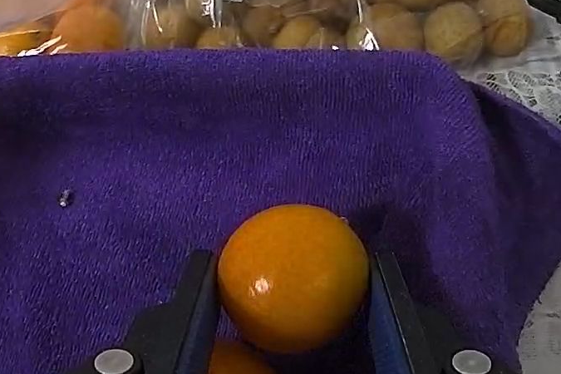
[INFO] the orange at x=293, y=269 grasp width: 3 cm
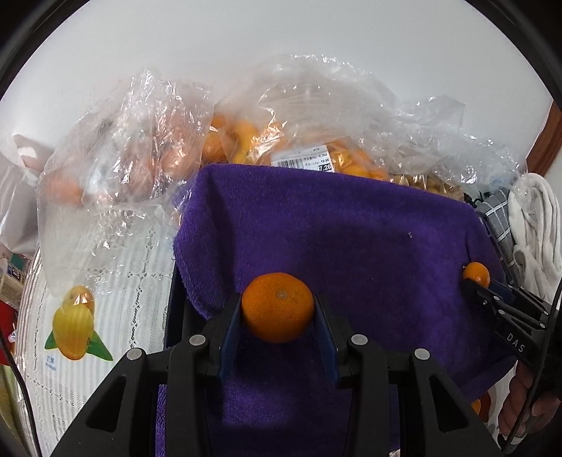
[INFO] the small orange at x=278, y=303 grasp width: 4 cm
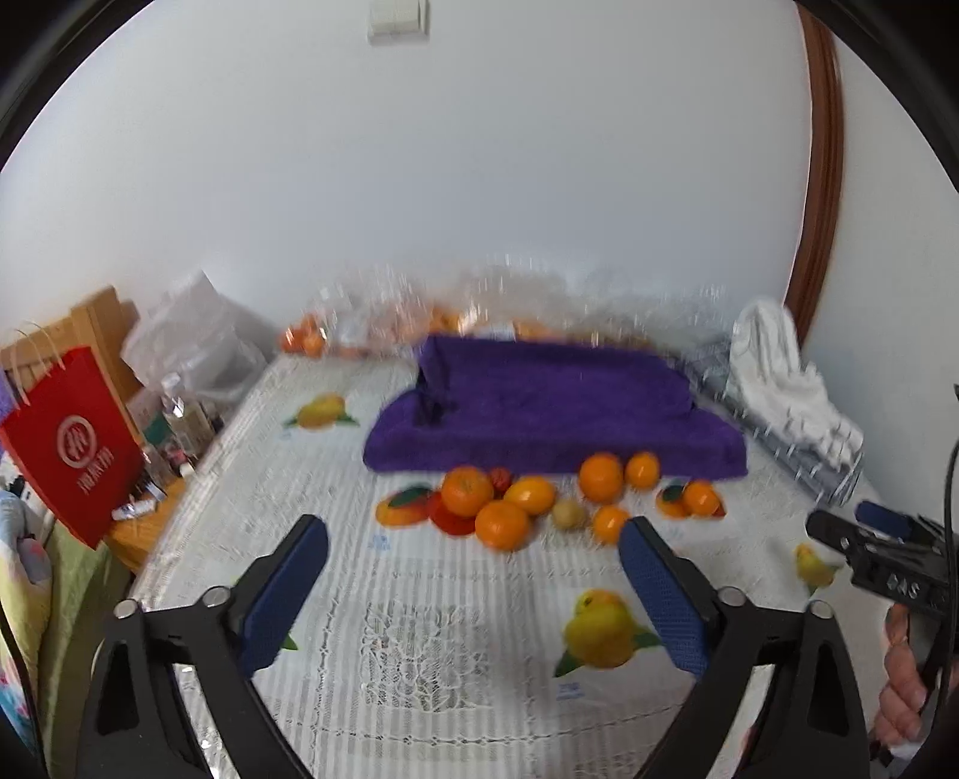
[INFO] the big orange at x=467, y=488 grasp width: 4 cm
